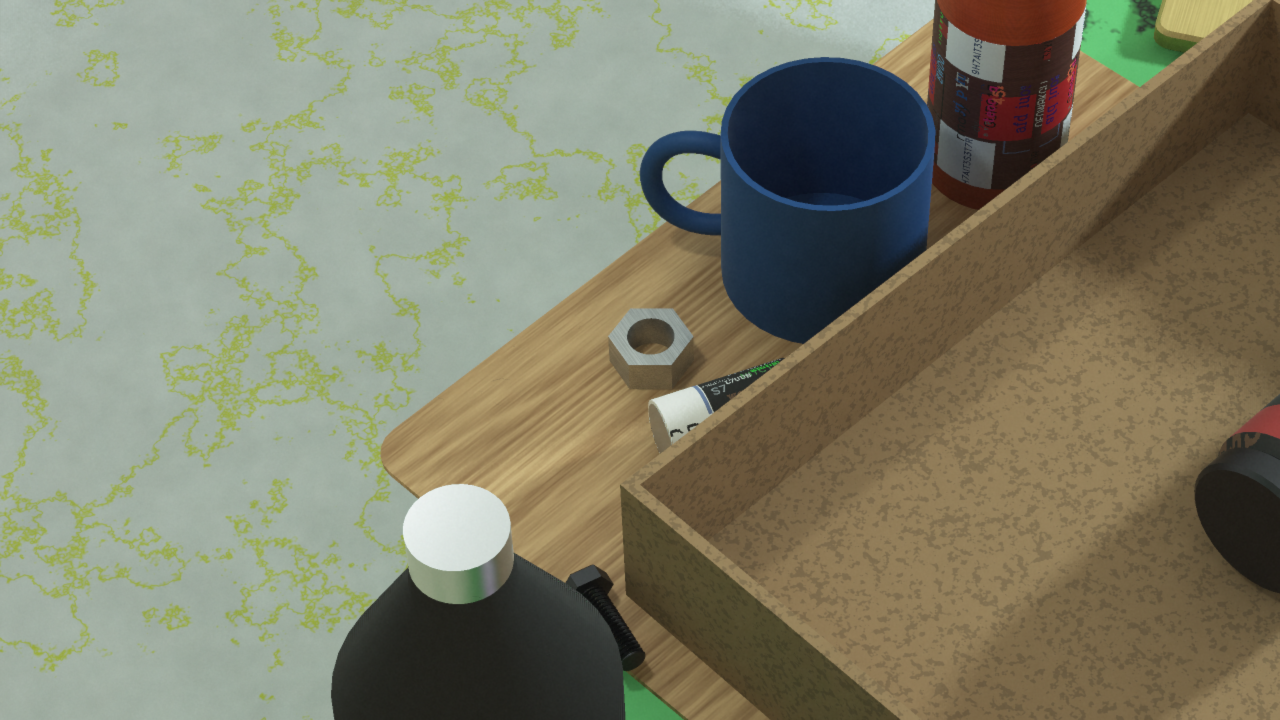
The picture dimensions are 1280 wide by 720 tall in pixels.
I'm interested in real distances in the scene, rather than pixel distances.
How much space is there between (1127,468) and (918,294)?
115 millimetres

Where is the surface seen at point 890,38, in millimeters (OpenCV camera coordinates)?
(221, -283, 2407)

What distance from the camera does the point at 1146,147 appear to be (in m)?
1.220

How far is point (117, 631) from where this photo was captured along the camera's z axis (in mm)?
2027

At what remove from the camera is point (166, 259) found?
2262mm

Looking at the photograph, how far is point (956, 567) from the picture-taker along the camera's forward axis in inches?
44.06

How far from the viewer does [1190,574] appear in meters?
1.114

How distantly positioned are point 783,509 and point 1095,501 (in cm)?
13.0

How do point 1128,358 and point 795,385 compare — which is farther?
point 1128,358

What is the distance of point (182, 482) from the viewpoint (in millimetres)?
2114

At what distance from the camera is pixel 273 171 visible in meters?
2.324

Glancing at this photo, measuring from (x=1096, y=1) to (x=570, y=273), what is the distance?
0.950 m

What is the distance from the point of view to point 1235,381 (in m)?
1.178

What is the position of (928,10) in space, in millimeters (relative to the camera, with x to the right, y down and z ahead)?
(256, -311, 2428)

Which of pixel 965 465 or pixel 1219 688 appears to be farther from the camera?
pixel 965 465

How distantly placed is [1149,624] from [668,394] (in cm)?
22.0

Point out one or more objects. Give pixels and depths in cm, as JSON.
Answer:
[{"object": "nut", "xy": [647, 332], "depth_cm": 119.8}, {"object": "mug", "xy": [813, 159], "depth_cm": 123.6}]

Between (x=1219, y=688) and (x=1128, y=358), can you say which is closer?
(x=1219, y=688)
